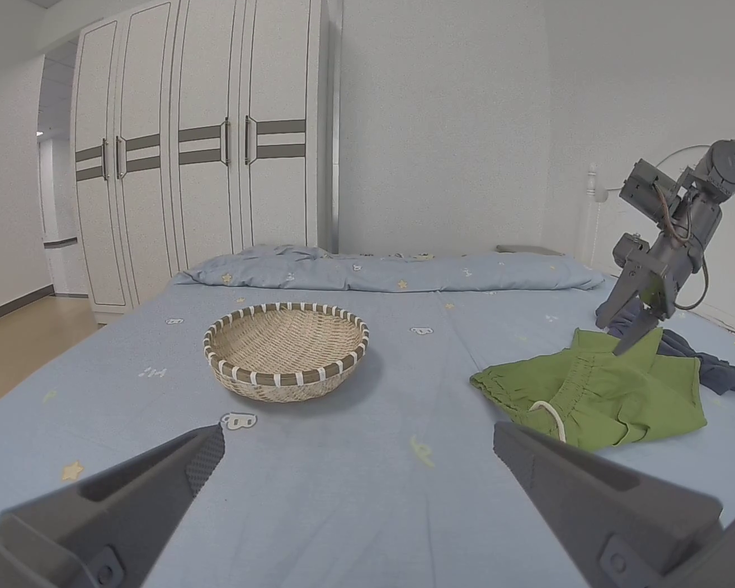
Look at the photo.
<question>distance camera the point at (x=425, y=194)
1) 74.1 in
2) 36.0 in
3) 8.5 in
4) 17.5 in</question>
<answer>1</answer>
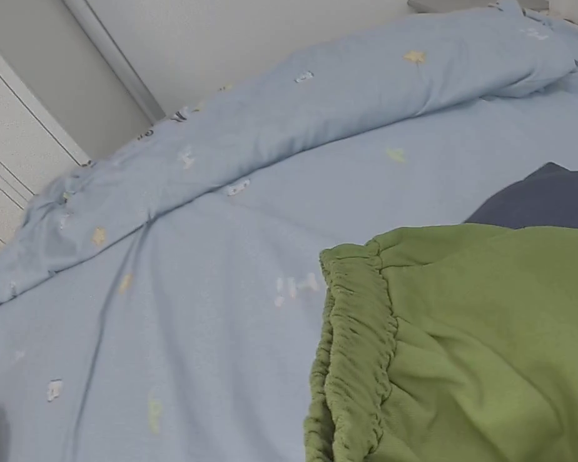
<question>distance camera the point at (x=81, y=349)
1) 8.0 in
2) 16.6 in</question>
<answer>2</answer>
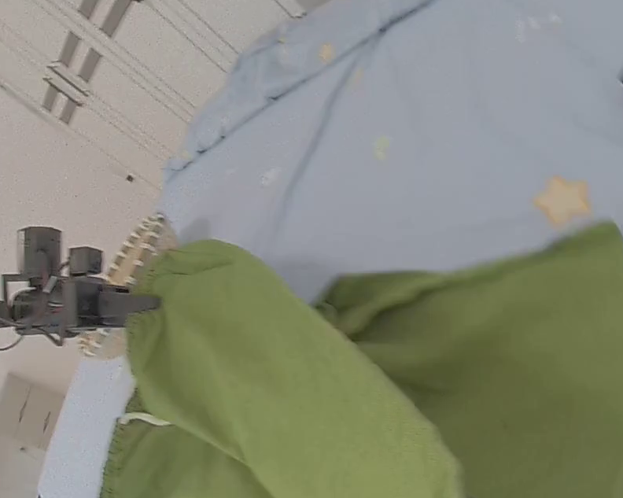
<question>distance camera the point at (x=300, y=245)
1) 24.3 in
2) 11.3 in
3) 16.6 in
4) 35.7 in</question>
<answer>3</answer>
